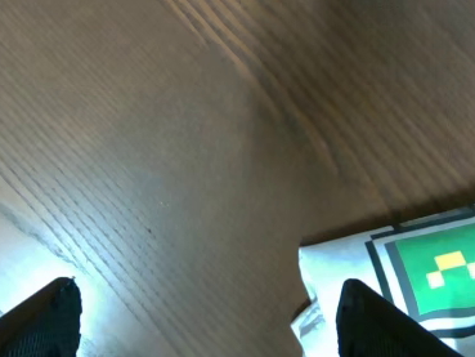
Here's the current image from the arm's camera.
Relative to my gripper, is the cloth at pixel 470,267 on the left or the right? right
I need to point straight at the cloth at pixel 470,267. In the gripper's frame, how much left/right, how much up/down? right: 17.6cm, then down: 11.5cm
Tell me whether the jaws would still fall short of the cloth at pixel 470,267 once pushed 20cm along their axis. no
